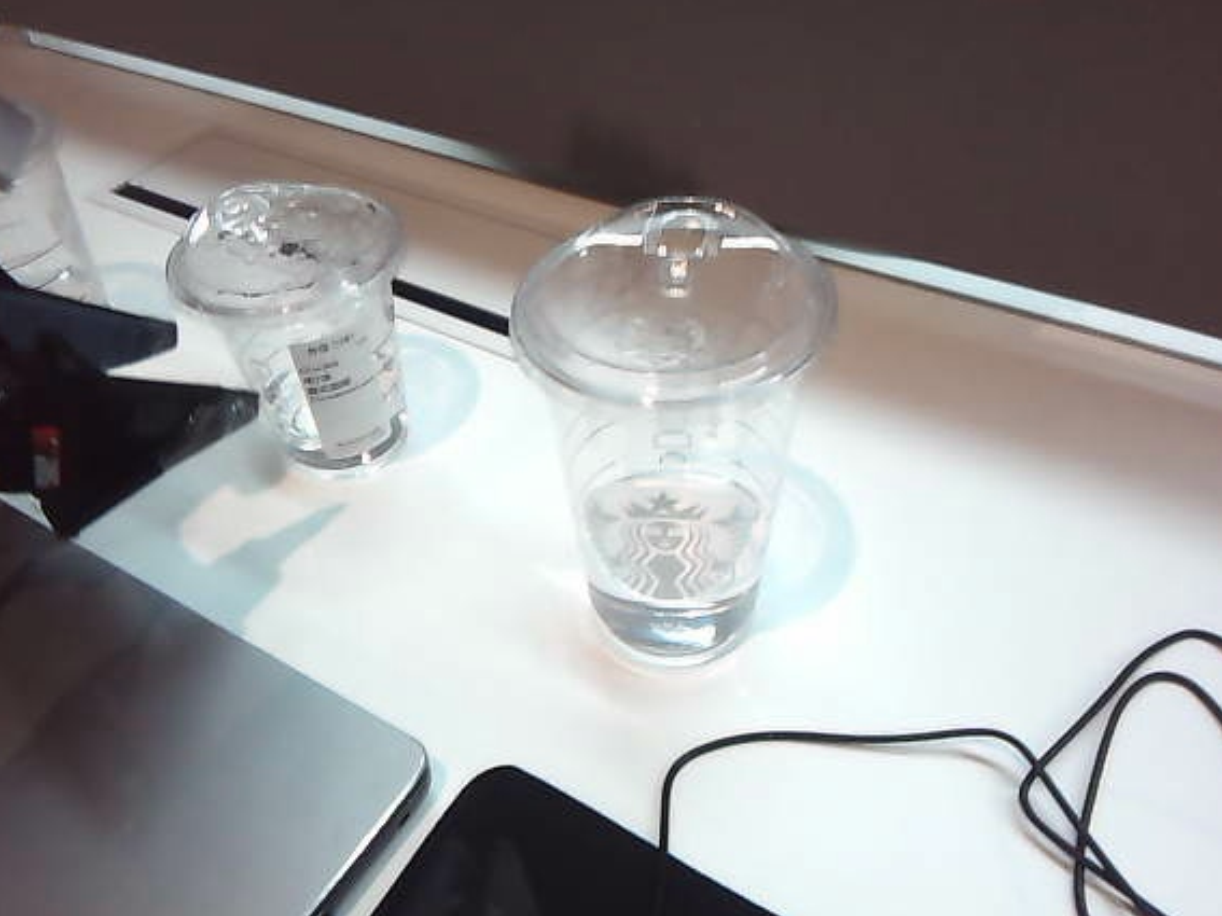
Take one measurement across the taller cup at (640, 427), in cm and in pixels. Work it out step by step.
Actual span ~ 14.5 cm
Endpoints: (592, 599), (706, 199)
Span in pixels = sqrt((706 - 592)**2 + (599 - 199)**2) = 416 px
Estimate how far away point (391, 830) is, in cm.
32.0
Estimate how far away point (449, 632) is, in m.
0.39
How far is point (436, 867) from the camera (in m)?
0.32
